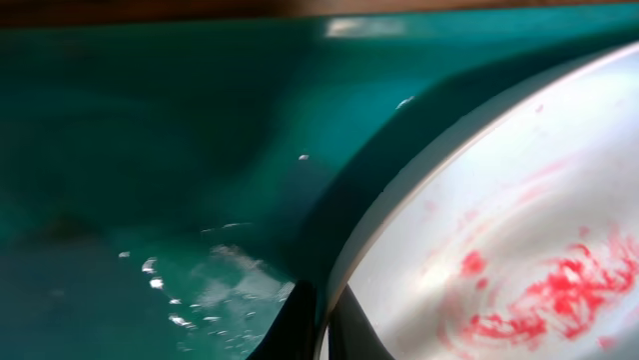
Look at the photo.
depth offset the point at (568, 77) relative to the point at (108, 67):
0.021 m
the point at (237, 38) vs the point at (457, 119) farther:
the point at (457, 119)
the point at (403, 297) depth:
0.110 m
depth at the point at (205, 190):
0.085 m
camera depth of the point at (195, 220):
0.088 m
the point at (403, 297) distance from the point at (108, 67):
0.106 m
